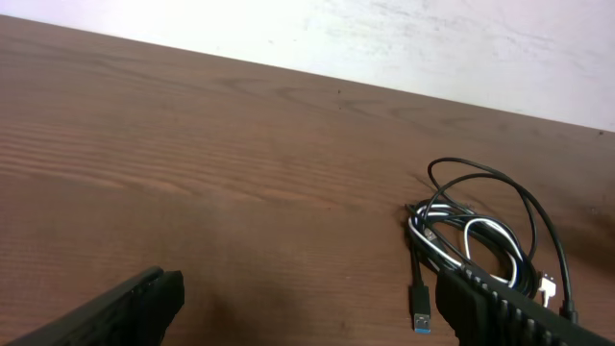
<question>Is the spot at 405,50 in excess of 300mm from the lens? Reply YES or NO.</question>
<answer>YES.</answer>
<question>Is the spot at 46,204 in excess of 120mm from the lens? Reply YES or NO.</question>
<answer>YES.</answer>
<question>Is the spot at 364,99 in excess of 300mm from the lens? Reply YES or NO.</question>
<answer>YES.</answer>
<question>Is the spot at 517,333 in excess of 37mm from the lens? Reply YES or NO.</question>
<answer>YES.</answer>
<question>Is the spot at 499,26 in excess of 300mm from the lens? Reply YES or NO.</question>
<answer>YES.</answer>
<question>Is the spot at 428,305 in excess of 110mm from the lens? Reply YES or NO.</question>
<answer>YES.</answer>
